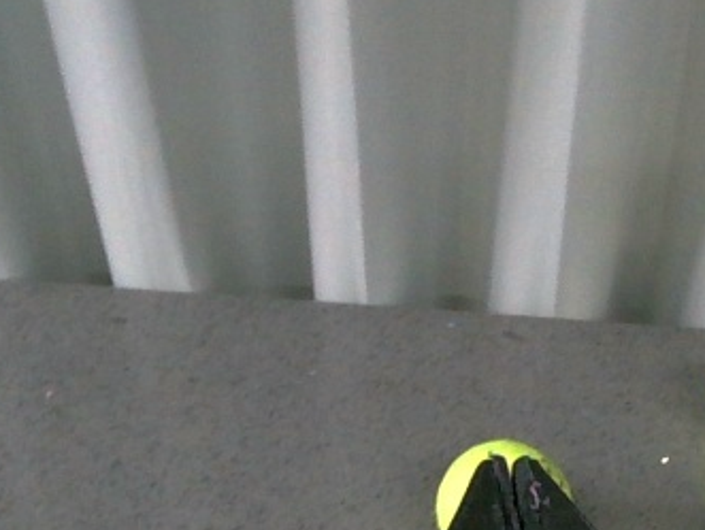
Prompt: Guess how far pixel (5, 343) is from the lens. Give it in cm. Tell me briefly.
Response: 59.6 centimeters or so.

Prompt: Is pixel (563, 484) nearer the camera than pixel (373, 373), or is it the reverse? Tell me briefly.
Response: It's pixel (563, 484).

Prompt: Please tell me the depth of pixel (674, 58) as seen from the camera. Give it in cm. Tell me briefly.
Response: Pixel (674, 58) sits about 51.3 centimeters away.

